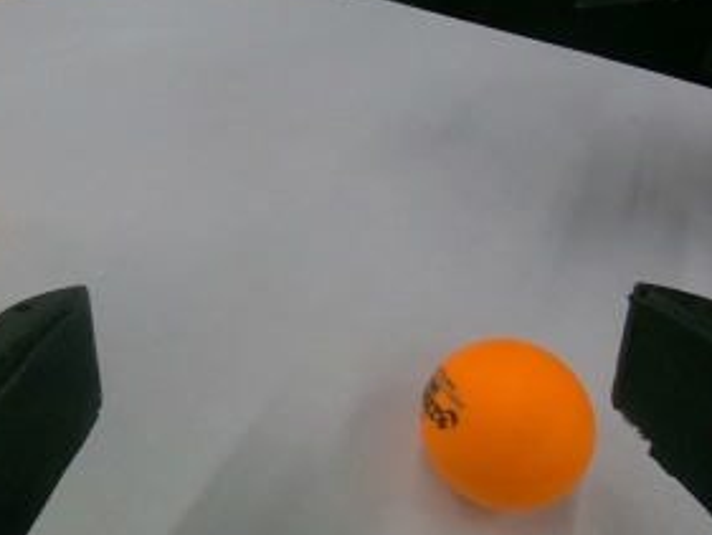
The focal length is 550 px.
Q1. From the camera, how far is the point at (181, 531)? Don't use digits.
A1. thirteen centimetres

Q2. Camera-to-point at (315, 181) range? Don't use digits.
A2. twenty-four centimetres

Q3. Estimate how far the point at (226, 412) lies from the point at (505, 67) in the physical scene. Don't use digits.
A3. thirty centimetres

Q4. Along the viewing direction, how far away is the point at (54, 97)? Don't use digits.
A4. twenty-six centimetres

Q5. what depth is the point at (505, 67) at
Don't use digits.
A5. thirty-seven centimetres

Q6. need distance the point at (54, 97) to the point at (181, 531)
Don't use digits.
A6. twenty-three centimetres

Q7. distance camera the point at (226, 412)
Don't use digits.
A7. fifteen centimetres

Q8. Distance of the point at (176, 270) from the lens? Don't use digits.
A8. nineteen centimetres

